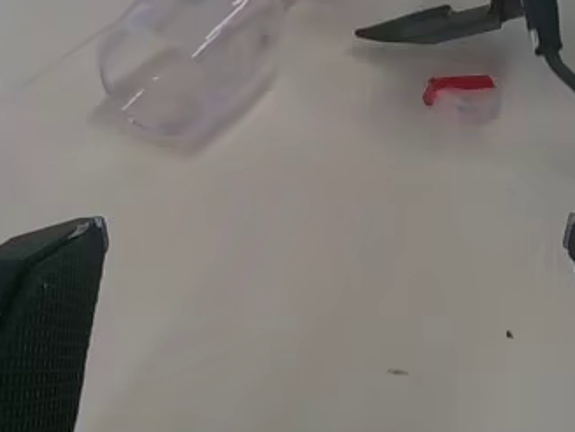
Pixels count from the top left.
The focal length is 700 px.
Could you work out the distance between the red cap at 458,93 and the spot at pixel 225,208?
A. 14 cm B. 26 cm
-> A
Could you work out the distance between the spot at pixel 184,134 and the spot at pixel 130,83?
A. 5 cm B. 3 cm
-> A
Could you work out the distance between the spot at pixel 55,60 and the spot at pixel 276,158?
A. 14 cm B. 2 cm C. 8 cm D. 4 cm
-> A
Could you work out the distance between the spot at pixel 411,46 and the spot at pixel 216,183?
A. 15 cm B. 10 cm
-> A
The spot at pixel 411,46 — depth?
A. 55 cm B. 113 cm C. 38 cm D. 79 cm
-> C
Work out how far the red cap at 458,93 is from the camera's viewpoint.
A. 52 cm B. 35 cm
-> B
